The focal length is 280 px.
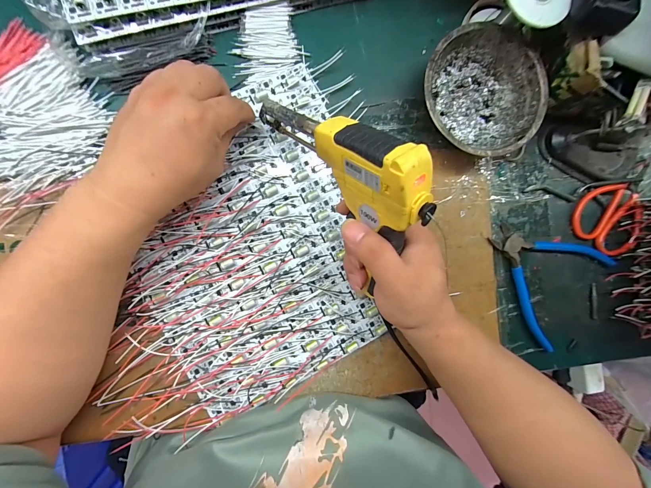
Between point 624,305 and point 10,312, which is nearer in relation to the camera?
point 10,312

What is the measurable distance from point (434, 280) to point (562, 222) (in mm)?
241

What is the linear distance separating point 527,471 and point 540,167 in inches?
11.96

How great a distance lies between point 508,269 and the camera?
321 mm

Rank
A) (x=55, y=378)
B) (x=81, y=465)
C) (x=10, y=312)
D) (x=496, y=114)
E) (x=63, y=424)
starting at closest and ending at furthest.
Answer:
1. (x=10, y=312)
2. (x=55, y=378)
3. (x=63, y=424)
4. (x=496, y=114)
5. (x=81, y=465)

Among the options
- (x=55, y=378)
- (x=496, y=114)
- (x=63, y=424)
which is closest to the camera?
(x=55, y=378)

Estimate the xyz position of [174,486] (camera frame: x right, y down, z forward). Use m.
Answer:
(-0.107, 0.171, 0.200)

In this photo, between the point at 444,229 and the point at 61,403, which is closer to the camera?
the point at 61,403

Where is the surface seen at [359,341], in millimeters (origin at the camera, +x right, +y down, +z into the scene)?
(36, 103, 298)

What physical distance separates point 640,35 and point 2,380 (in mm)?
578

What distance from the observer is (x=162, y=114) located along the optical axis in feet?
0.628

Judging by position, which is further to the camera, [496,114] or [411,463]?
[496,114]

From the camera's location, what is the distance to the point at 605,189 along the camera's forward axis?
325 mm

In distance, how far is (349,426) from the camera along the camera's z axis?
257 millimetres

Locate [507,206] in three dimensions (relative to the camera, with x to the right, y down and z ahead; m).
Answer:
(0.207, -0.043, 0.323)

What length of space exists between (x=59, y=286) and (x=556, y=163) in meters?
0.486

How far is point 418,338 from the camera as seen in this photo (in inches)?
9.27

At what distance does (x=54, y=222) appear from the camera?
193mm

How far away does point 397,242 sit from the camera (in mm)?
211

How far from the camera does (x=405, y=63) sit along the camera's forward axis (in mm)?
310

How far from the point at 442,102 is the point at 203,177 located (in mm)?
249

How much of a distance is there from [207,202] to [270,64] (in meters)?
0.155

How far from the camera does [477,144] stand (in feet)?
1.025
